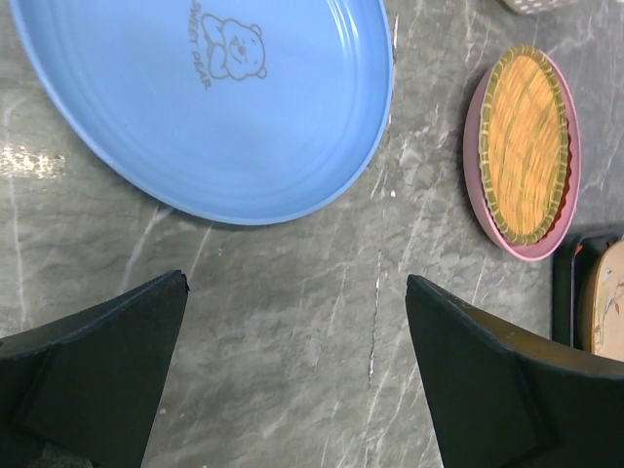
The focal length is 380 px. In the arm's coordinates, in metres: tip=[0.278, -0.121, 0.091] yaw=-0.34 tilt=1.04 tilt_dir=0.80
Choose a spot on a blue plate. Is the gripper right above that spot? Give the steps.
Blue plate: pixel (215, 108)
Going straight down, the gripper lands at: (218, 269)
Error right in the picture ≈ -0.006 m
Error up in the picture ≈ 0.088 m
Picture right, in the arm's axes = (cos(yaw), sin(yaw)) = (cos(-0.34), sin(-0.34)) = (0.943, -0.333)
Picture up, in the arm's axes = (-sin(yaw), cos(yaw)) = (0.333, 0.943)
Move = error right × picture right + error up × picture up = -0.006 × (0.943, -0.333) + 0.088 × (0.333, 0.943) = (0.024, 0.085) m
New position = tip + move = (0.278, -0.121) + (0.024, 0.085) = (0.302, -0.036) m
Length of the move = √(0.024² + 0.085²) = 0.088 m
Lined up (within 0.02 m)? 0.088 ≥ 0.02, so no
